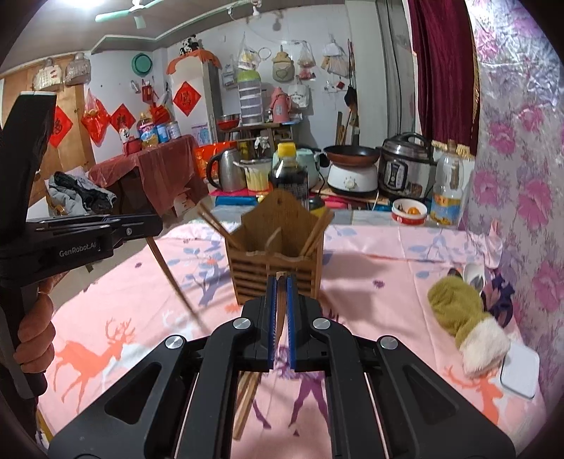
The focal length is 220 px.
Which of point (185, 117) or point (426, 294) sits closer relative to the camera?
point (426, 294)

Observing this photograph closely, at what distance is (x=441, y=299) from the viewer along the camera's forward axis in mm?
265

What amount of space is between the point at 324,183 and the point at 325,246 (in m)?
0.530

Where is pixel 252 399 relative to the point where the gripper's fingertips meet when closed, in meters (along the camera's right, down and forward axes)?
(-0.039, 0.182, 0.078)

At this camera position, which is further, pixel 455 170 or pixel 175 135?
pixel 175 135

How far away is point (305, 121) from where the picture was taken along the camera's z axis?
2.248 meters

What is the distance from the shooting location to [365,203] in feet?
2.875

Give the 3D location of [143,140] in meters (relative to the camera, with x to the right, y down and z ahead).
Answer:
(-1.189, -0.727, 1.479)

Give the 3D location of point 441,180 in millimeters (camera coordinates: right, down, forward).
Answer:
(513, -144, 554)

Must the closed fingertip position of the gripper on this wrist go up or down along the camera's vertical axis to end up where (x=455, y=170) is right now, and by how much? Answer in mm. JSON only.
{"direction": "up", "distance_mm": 212}

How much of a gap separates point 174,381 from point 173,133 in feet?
7.398

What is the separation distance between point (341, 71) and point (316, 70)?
278mm

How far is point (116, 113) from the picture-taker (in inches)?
70.72

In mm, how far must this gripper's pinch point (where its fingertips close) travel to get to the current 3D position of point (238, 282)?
249

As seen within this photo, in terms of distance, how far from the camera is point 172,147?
1.748 m

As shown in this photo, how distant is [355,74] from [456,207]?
1857mm

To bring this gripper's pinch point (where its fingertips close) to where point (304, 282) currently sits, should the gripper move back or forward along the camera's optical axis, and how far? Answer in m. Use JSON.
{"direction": "forward", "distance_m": 0.188}

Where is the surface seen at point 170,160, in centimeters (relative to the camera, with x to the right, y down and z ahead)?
(-103.0, -59.3, 173.7)

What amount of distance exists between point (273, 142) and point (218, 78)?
4.043 feet

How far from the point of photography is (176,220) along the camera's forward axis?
1969mm

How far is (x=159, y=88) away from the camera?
225.6 centimetres

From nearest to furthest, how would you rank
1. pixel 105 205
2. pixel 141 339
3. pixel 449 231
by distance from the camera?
pixel 141 339 < pixel 449 231 < pixel 105 205

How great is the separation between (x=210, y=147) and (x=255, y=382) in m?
2.147

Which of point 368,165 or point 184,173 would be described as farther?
point 184,173

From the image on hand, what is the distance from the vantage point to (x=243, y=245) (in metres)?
0.363

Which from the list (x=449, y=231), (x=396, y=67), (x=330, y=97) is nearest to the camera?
(x=449, y=231)

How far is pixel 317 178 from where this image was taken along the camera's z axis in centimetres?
98.0
